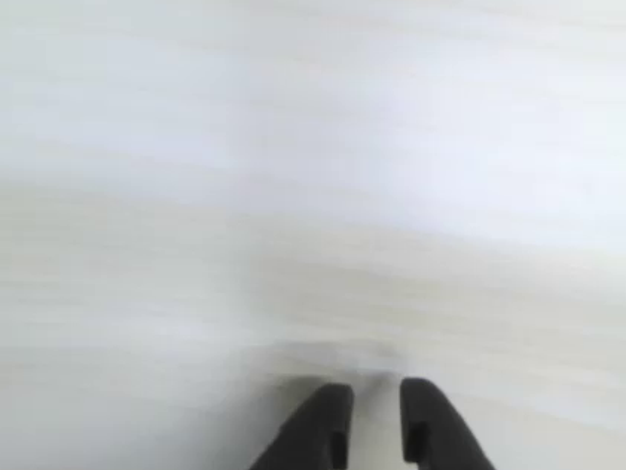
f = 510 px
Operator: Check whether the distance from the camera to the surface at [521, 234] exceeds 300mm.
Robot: no
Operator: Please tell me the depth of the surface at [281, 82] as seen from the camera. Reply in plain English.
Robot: It's 124mm away.
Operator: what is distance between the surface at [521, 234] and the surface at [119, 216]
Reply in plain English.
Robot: approx 96mm
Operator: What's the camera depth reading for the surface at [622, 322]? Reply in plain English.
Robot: The surface at [622, 322] sits about 127mm away.
